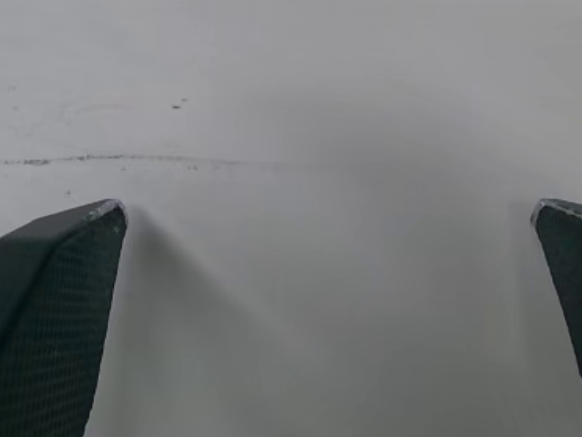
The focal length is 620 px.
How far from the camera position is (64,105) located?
114 mm

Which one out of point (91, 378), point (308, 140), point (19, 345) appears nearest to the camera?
point (19, 345)

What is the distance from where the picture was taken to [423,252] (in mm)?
109

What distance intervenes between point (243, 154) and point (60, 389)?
5.3 cm

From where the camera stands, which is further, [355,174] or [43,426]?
[355,174]

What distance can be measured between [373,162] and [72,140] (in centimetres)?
5.6

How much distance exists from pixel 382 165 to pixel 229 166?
0.092 feet

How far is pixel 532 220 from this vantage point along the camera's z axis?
0.351ft

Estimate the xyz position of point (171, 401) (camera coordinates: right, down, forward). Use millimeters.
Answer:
(-20, 30, 105)

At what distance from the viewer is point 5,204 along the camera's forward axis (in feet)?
0.367

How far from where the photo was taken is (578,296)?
0.299ft

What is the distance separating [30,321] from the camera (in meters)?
0.066

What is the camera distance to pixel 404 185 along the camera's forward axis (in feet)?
0.364

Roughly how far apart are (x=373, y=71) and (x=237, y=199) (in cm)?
3.6

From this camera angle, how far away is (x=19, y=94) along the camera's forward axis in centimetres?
11.4

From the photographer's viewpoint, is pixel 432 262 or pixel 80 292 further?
pixel 432 262

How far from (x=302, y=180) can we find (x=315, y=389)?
0.036 m

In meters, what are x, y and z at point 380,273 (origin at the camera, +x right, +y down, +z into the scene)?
(0.016, 0.009, 0.109)

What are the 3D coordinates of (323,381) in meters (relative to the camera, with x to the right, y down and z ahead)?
(0.005, 0.027, 0.106)

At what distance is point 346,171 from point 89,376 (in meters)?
0.054

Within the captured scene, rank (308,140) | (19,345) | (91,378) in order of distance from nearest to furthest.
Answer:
(19,345) → (91,378) → (308,140)

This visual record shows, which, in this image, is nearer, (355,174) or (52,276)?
(52,276)

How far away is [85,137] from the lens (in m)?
0.113
